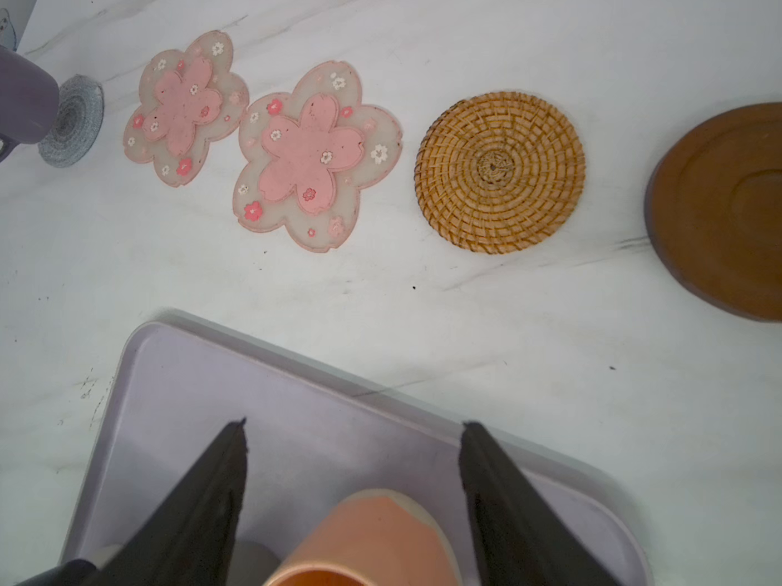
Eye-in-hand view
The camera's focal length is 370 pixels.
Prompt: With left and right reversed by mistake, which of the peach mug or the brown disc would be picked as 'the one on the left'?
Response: the brown disc

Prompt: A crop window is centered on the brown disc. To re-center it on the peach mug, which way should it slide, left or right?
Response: left

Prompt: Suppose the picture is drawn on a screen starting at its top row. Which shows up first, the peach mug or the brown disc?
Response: the brown disc

